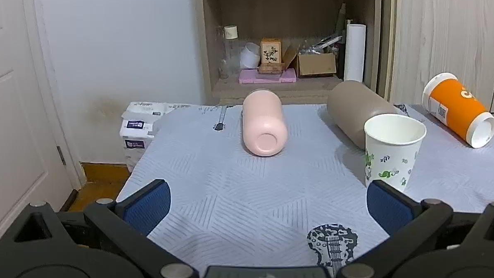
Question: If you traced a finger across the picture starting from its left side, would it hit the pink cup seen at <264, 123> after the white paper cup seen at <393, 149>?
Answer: no

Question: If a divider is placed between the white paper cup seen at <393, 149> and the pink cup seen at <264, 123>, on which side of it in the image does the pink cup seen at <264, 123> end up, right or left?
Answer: left

